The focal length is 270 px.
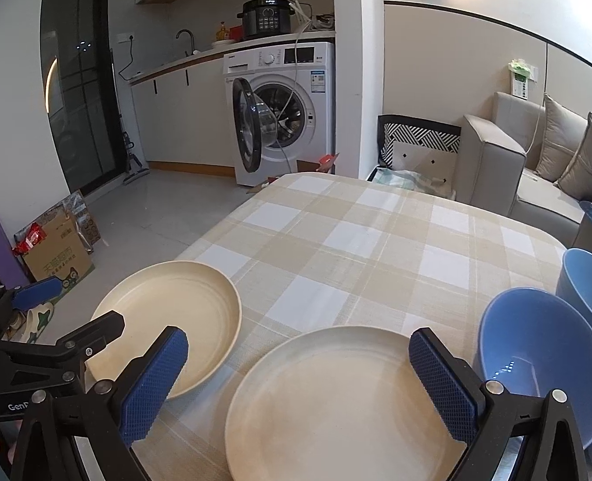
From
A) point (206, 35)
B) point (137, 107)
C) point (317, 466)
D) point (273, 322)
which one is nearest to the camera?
point (317, 466)

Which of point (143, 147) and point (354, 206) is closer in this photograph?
point (354, 206)

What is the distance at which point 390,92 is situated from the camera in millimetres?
1436

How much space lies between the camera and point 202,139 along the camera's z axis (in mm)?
1722

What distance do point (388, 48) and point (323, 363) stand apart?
68.48 inches

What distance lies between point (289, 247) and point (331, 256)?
6.5cm

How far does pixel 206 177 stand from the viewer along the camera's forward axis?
6.018ft

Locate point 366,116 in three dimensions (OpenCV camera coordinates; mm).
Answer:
(340, -610, 1188)

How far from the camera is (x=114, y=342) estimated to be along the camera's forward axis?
24.8 cm

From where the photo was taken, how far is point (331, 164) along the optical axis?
4.064 ft

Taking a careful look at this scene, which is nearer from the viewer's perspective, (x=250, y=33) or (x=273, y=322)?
(x=273, y=322)

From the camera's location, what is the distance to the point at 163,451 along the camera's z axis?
160mm

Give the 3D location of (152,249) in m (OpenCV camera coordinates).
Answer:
(-0.699, 0.038, 1.175)

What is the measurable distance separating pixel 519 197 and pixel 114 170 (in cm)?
272.1

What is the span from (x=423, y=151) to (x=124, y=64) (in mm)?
2446

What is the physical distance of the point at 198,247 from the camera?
15.96 inches

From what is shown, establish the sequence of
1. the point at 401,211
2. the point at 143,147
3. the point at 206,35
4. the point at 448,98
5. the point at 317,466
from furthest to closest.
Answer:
the point at 143,147 → the point at 206,35 → the point at 448,98 → the point at 401,211 → the point at 317,466

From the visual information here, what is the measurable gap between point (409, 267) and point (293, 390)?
23.0 cm

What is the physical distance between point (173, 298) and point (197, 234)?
1003 mm

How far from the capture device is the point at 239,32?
147.6cm

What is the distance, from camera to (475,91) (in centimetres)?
114.1

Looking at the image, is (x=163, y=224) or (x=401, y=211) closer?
(x=401, y=211)

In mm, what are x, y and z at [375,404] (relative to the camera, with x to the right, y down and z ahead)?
(69, 141, 194)
